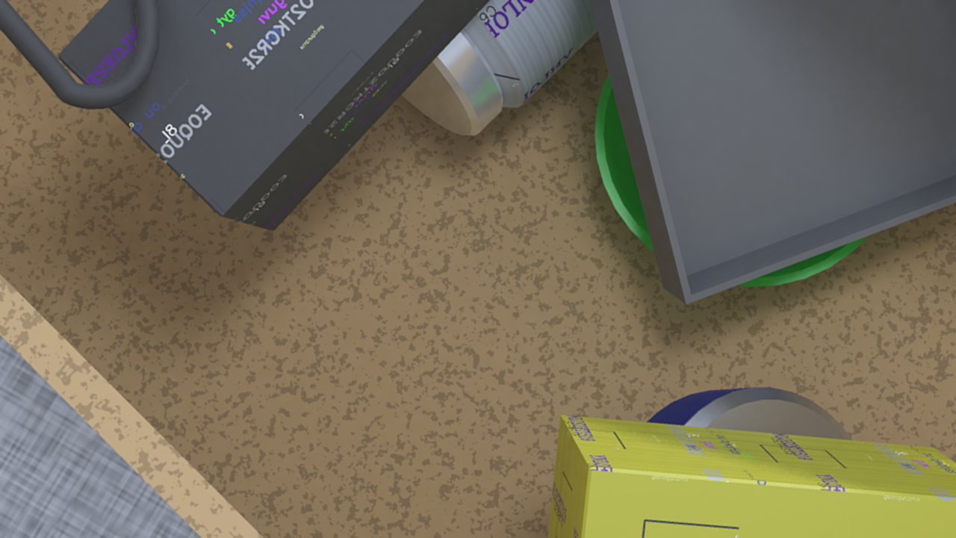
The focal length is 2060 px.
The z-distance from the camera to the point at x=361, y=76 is 603 mm.
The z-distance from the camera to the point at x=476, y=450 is 717 mm.
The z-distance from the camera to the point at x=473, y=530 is 710 mm.
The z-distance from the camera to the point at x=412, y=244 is 733 mm.
